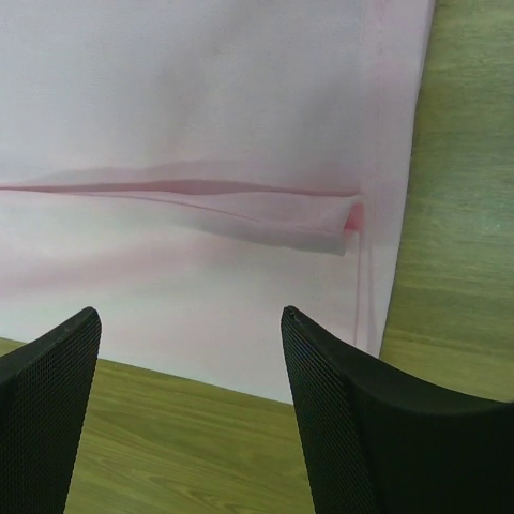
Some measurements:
Question: How far in the gripper's pointing direction does the pink cloth at 184,166 lie beyond the fingertips?
Answer: around 2.7 inches

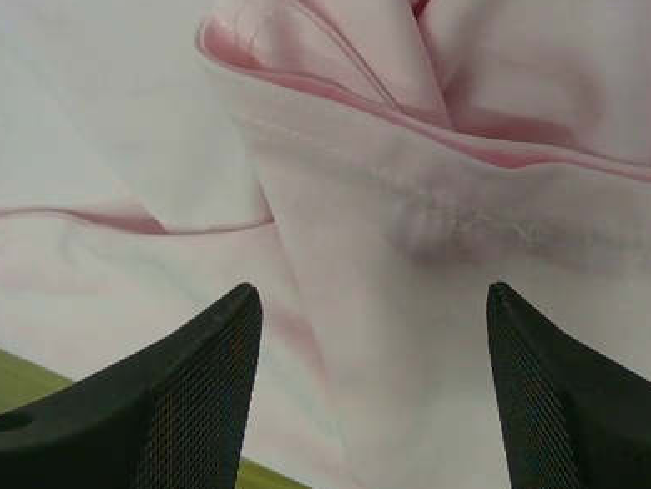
Question: How far in the gripper's pointing direction does the pink cloth at 590,57 lie beyond the fingertips?
Answer: around 2.1 inches

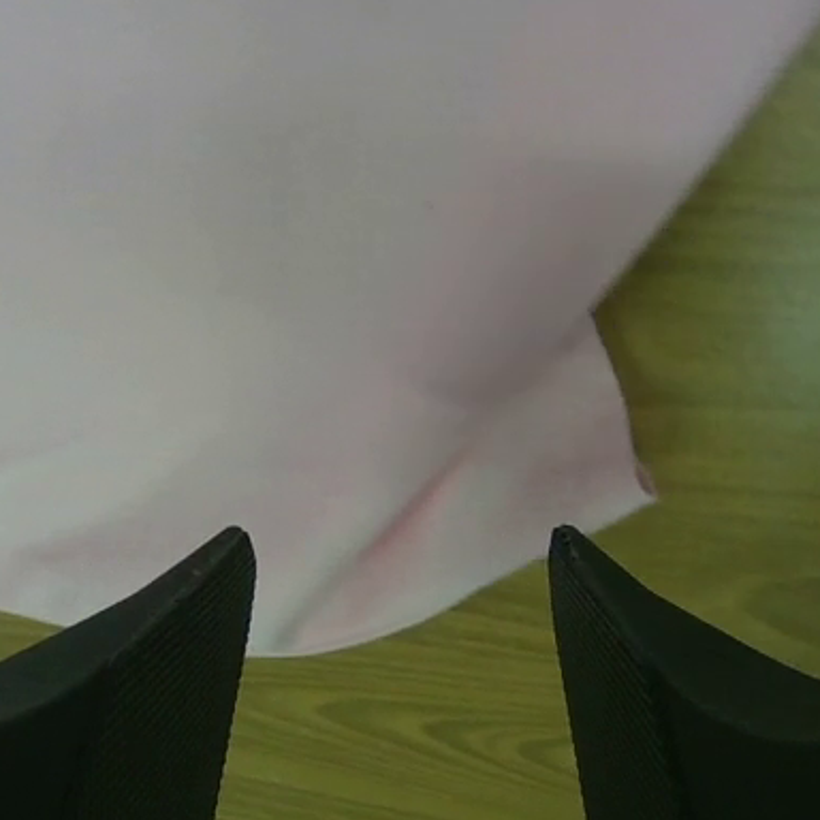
Question: How far in the gripper's pointing direction does the pink cloth at 161,233 lie beyond the fingertips?
Answer: around 3.3 inches

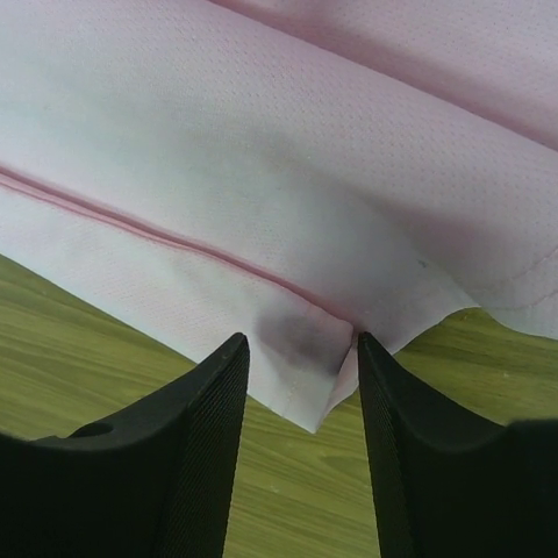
Question: How far in the gripper's pointing direction does the pink cloth at 299,174 lie beyond the fingertips?
Answer: around 0.6 inches

